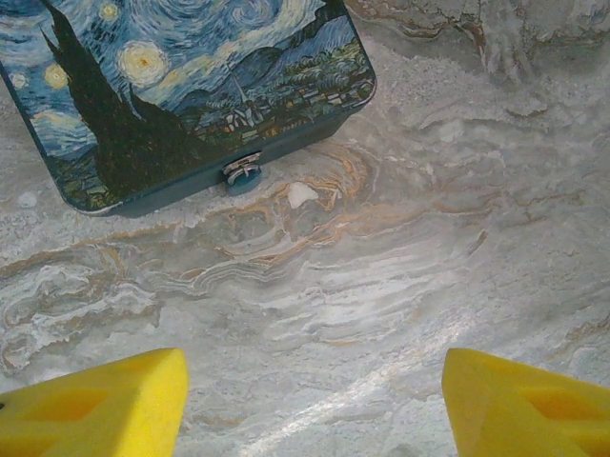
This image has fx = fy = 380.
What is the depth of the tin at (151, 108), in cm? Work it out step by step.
True span ≈ 16.9 cm
Endpoints: (18, 108), (360, 108)
Span in the image = 360 - 18 = 342 px
Depth = focal length · true span / span in the image = 380 · 16.9 / 342 = 18.8 cm
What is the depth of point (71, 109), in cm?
17.8
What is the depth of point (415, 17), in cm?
29.6
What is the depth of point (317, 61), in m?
0.202
